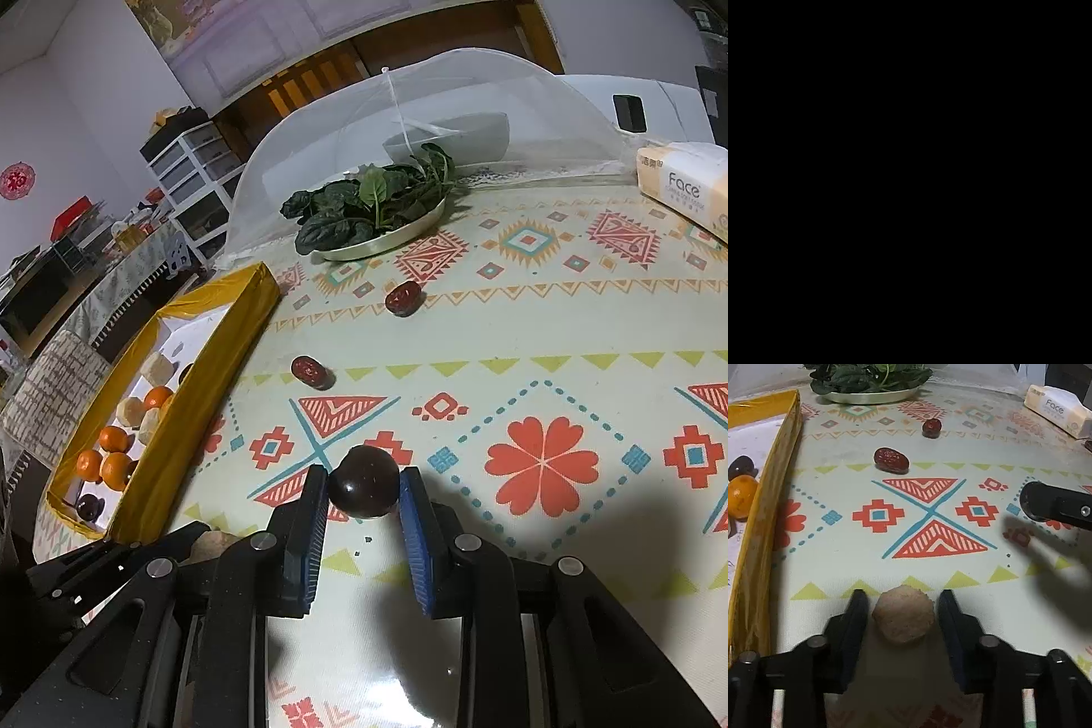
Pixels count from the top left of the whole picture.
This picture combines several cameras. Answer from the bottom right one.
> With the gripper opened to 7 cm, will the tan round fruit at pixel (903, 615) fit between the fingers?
Yep
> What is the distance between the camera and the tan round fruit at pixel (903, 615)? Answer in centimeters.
10.5 cm
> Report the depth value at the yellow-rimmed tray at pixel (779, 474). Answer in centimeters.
16.1 cm
